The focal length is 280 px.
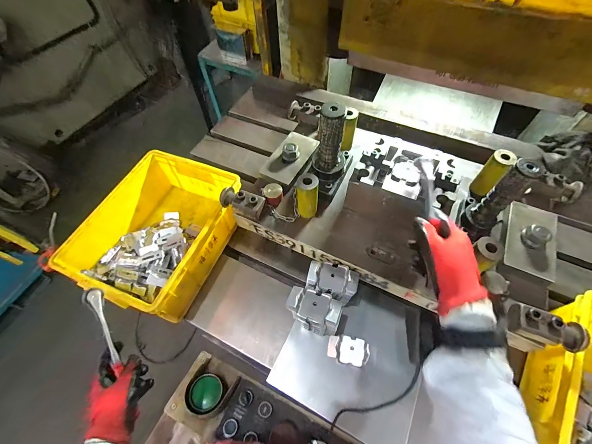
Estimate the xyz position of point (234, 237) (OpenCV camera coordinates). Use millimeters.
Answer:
(-158, 40, 713)

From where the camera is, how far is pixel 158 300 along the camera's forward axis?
0.498 metres

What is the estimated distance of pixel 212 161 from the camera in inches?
34.09

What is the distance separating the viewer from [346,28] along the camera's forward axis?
0.905 feet

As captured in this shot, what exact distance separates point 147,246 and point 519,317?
0.712 metres

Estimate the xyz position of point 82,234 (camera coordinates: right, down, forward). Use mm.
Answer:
(-456, 26, 588)

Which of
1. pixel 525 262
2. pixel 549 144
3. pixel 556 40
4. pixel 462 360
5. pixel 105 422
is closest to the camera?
pixel 556 40

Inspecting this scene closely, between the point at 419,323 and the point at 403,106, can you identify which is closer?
the point at 419,323

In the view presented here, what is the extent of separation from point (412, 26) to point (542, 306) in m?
0.502

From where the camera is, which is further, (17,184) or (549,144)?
(17,184)

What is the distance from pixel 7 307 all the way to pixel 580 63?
2.442m

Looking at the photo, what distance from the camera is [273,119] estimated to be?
0.934 m

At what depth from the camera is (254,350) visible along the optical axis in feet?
1.860

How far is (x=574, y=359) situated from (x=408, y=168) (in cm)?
39.3

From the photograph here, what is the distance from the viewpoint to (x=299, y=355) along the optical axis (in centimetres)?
56.9

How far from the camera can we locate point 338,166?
1.936 feet

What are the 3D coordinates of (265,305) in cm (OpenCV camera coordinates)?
(-7.0, 18.9, 62.3)

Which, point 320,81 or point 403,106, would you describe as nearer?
point 320,81

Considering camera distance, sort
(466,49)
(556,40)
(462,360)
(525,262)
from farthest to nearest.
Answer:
(525,262) → (462,360) → (466,49) → (556,40)

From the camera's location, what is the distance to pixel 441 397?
12.35 inches

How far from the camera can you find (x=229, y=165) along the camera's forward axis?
0.837 metres

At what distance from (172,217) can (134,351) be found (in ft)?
3.889

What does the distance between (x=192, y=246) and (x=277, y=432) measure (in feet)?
1.428
